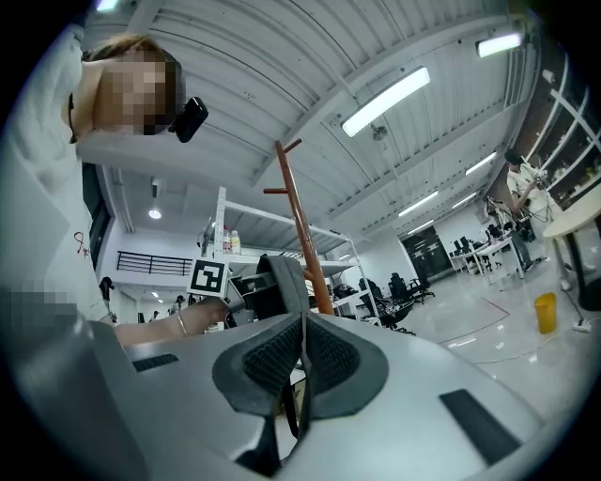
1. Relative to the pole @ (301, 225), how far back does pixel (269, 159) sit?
~4.3 feet.
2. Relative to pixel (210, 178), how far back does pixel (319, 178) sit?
~2.0 feet.
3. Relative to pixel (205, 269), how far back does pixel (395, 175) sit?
~6.4 feet.
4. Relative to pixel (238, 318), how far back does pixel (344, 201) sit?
~9.2 feet.
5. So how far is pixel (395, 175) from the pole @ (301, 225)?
~8.9 feet.
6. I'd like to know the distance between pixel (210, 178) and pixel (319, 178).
~5.6 feet.
